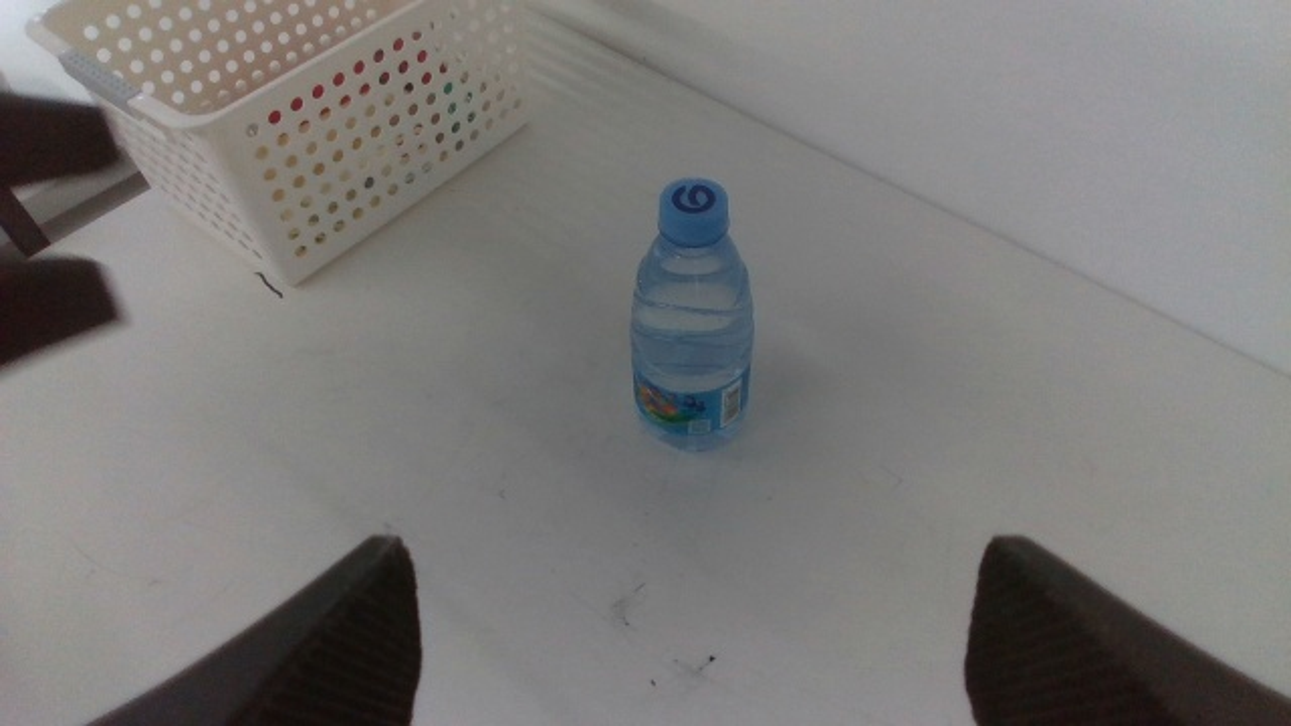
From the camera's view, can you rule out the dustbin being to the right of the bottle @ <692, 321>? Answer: Yes
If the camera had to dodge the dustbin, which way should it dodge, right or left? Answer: Right
